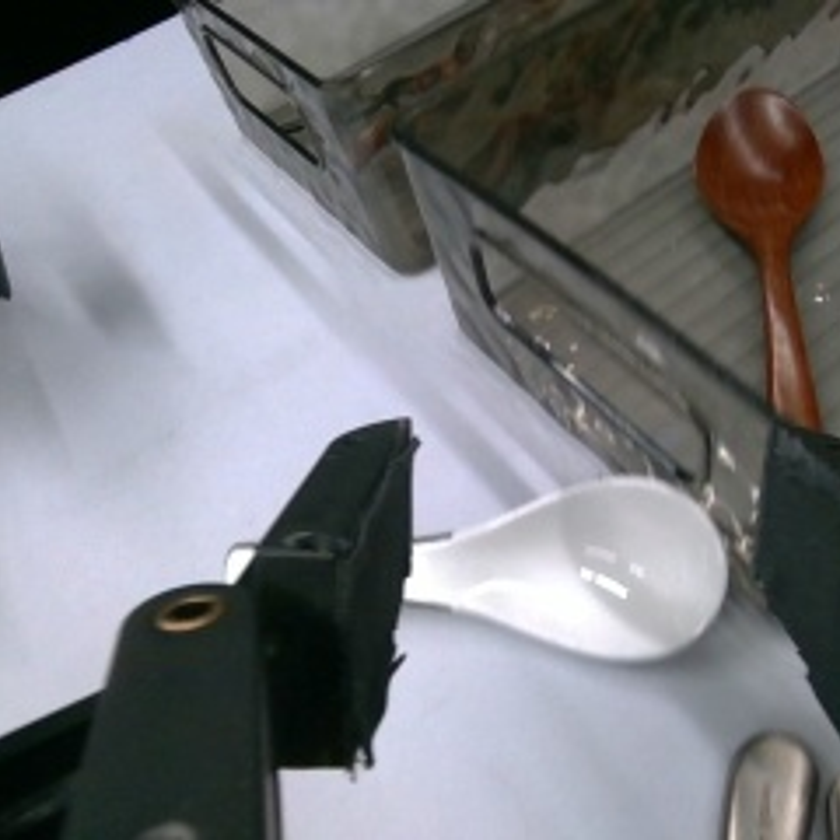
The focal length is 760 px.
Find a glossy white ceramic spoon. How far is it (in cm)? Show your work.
Location: (568, 568)
Opposite edges: (565, 491), (565, 649)
Apparent size = 649 - 491 = 158 px
Physical size ≈ 3.8 cm
Depth = focal length * physical size / apparent size = 760 * 3.8 / 158 = 18.3 cm
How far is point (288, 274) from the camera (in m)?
0.289
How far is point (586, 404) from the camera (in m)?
0.195
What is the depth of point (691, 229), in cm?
26.5
